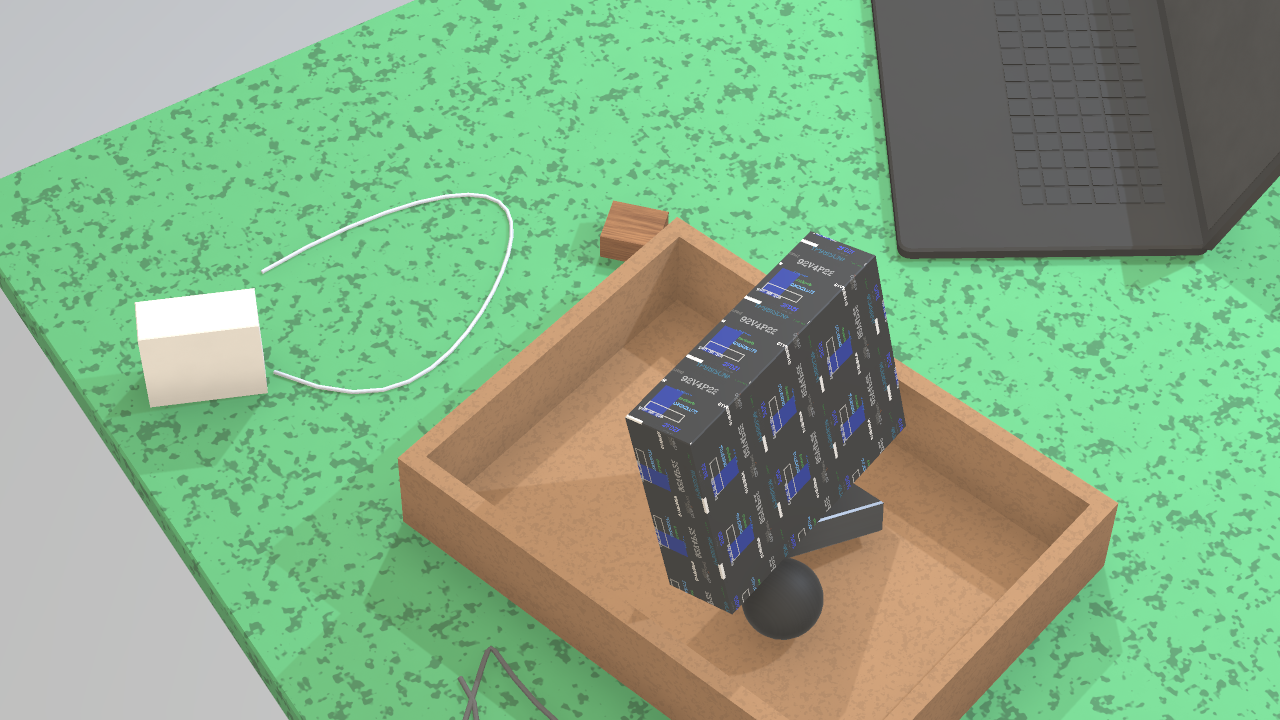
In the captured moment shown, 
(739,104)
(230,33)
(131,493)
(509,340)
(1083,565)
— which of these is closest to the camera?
(1083,565)

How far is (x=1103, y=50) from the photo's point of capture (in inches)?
94.85

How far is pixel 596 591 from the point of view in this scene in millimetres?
1993

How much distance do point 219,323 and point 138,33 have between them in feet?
4.738

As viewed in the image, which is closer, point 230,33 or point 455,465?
point 455,465

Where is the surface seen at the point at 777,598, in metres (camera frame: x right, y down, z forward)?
(0.094, 0.162, 2.017)

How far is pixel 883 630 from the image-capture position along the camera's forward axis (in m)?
2.063

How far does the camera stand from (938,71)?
2.394 metres

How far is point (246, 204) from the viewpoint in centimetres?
231.1

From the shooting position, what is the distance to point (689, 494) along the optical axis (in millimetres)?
1932

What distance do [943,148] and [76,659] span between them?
1106mm

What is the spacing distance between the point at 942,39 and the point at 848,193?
0.591 feet

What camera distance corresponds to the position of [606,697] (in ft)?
6.657

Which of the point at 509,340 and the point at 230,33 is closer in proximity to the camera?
the point at 509,340

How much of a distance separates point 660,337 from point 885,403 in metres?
0.229

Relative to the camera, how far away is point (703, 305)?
2.230m

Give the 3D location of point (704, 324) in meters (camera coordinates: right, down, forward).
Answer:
(0.049, -0.027, 2.235)
